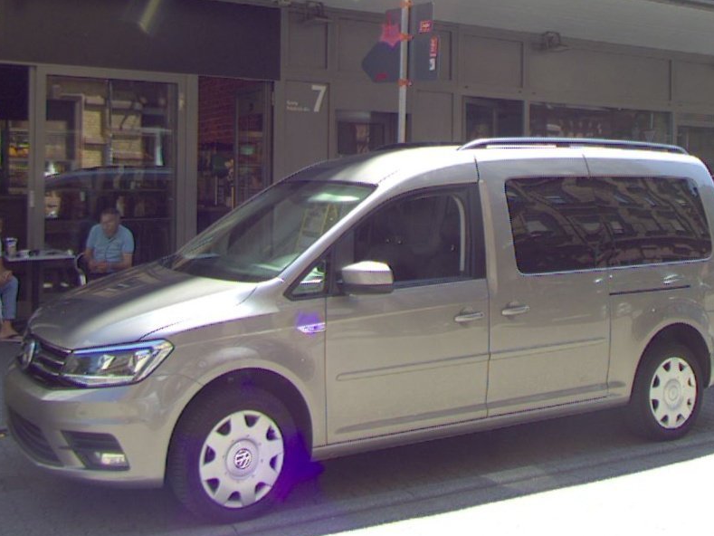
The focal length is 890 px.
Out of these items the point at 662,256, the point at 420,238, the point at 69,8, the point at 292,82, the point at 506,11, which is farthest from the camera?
the point at 506,11

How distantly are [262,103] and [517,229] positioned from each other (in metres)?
6.31

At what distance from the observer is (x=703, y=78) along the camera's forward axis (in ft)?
45.4

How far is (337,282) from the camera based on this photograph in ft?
15.0

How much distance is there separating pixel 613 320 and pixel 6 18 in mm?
6393

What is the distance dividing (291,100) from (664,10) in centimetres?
495

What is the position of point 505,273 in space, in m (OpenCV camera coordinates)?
(0.84, 0.03, 5.07)

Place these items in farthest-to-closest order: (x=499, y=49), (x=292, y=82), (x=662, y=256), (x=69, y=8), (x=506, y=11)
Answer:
(x=499, y=49), (x=506, y=11), (x=292, y=82), (x=69, y=8), (x=662, y=256)

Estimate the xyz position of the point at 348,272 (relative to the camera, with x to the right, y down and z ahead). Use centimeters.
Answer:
(-4, 2, 468)

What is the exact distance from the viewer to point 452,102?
37.3 feet

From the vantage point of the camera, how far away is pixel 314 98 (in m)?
10.3

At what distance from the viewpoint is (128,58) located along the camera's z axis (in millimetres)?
9107

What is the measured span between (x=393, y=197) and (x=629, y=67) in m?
9.12

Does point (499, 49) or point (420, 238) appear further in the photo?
point (499, 49)

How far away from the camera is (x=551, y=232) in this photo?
5.27 meters

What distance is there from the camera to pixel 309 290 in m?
4.58

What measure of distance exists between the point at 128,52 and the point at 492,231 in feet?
16.9

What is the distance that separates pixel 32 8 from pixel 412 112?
496 cm

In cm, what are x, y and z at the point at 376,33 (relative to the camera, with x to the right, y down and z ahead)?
(25, -276, 1073)

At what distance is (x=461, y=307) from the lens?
4850 millimetres

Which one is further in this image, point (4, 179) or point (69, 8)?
point (4, 179)

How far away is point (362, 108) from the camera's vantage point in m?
11.2

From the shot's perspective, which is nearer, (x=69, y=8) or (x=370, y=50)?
(x=69, y=8)
